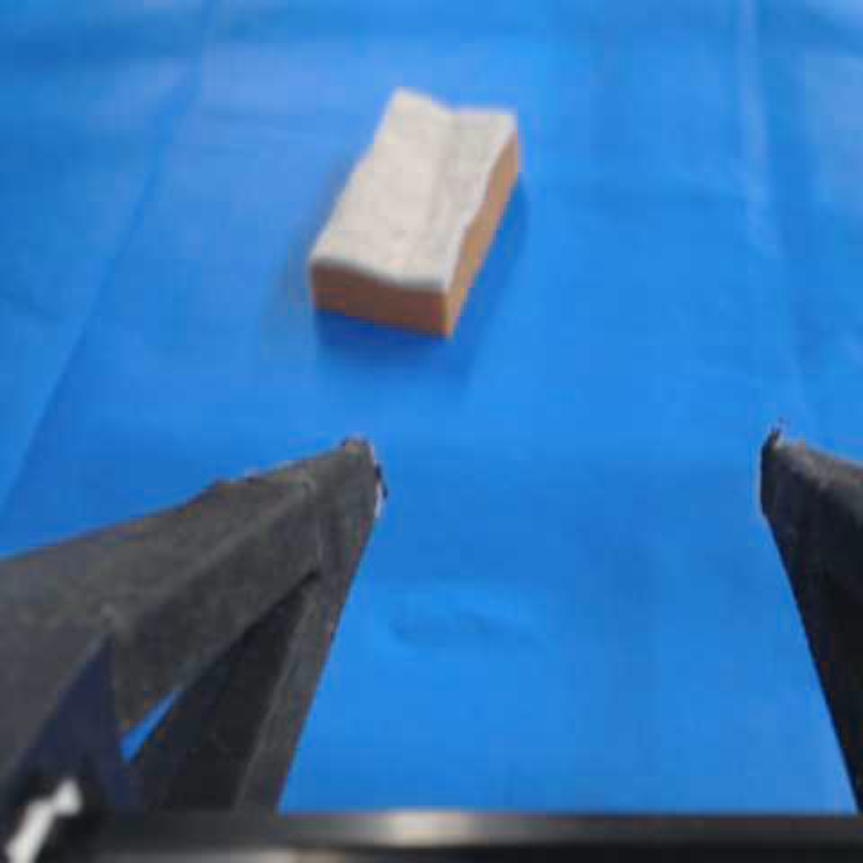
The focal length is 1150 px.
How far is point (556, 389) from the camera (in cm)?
42.4
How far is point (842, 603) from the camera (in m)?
0.139
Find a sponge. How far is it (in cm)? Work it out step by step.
Location: (398, 256)
Edges: (347, 182), (489, 243)
Span in the image = sqrt((489 - 347)**2 + (243 - 182)**2) = 155 px
Physical span ~ 6.0 cm
Depth = focal length * physical span / span in the image = 1150 * 6.0 / 155 = 44.5 cm
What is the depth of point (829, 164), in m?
0.525
